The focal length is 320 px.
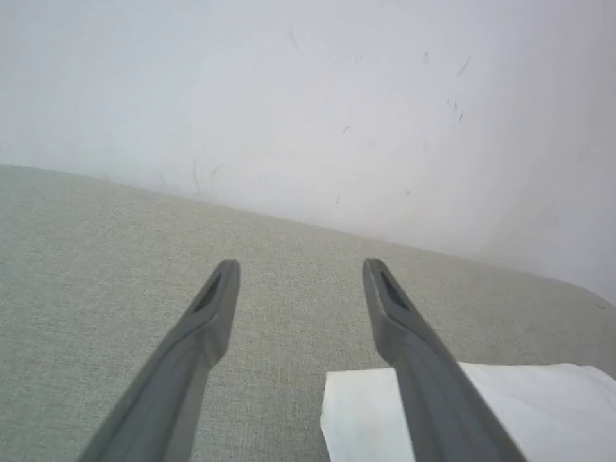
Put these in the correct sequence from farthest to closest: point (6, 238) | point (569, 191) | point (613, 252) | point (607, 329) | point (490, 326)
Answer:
point (613, 252) > point (569, 191) > point (607, 329) > point (490, 326) > point (6, 238)

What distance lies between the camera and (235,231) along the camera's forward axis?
39.3cm

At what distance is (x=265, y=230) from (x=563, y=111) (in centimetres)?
54.0

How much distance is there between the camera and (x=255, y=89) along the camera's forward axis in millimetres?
481

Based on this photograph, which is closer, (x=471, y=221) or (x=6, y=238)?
(x=6, y=238)

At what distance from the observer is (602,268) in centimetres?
72.4

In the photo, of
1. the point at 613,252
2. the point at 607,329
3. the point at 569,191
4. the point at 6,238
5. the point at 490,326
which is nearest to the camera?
the point at 6,238

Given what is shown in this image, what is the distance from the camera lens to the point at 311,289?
331mm

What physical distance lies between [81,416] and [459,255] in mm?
676

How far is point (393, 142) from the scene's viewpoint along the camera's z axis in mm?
533

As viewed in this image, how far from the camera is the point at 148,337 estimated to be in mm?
240

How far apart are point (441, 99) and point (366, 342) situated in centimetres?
40.9

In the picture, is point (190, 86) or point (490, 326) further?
point (190, 86)

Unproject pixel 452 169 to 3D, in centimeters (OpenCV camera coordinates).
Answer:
(26.1, -11.3, 56.4)

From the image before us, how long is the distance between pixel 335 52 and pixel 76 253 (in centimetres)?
41.5

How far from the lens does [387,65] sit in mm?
465

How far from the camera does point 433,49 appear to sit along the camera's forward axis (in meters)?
0.454

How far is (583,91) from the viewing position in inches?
19.38

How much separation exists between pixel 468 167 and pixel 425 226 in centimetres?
14.0

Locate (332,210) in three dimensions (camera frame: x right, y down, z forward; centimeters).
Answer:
(4.7, -3.9, 60.7)

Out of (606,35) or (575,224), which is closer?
(606,35)

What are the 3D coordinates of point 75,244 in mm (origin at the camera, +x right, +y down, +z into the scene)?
(-224, 13, 303)

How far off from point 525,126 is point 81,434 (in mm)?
679
